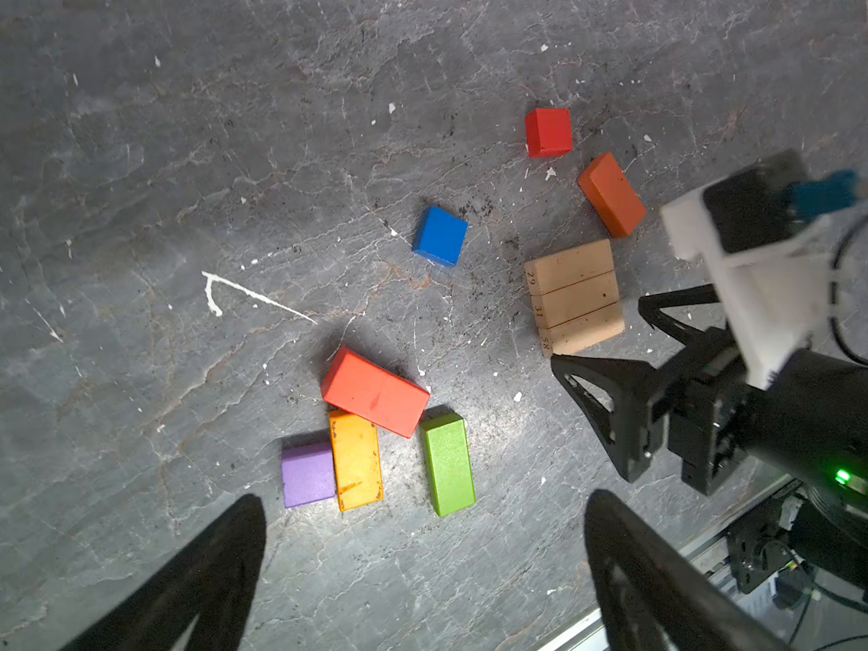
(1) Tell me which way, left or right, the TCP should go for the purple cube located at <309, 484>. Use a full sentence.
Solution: With the gripper as reference, the purple cube located at <309, 484> sits to the left.
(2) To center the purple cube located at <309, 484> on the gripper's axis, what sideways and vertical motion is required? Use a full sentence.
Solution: The sideways and vertical offset from the gripper's axis to the purple cube located at <309, 484> is 0.071 metres to the left and 0.104 metres down.
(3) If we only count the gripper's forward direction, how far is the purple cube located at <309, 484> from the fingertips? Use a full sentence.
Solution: Along the gripper's pointing direction, the purple cube located at <309, 484> lies ahead of the fingertips by 0.095 metres.
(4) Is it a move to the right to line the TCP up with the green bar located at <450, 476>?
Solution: yep
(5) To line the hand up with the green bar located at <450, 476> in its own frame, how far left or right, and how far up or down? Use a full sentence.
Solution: To center the green bar located at <450, 476> on the tool axis, the gripper moves 0.019 metres to the right and 0.126 metres down.
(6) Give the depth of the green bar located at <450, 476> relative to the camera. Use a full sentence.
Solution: The green bar located at <450, 476> has a depth from the camera of 0.257 metres.
